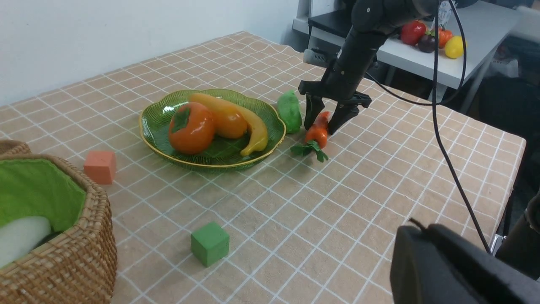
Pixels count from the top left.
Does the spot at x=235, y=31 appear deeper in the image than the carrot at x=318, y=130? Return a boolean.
True

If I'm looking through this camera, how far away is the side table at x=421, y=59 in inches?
~49.6 inches.

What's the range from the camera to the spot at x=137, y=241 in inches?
~20.2 inches.

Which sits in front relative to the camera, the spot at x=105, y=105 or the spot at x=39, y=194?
The spot at x=39, y=194.

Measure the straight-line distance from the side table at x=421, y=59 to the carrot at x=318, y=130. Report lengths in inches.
~29.4 inches.

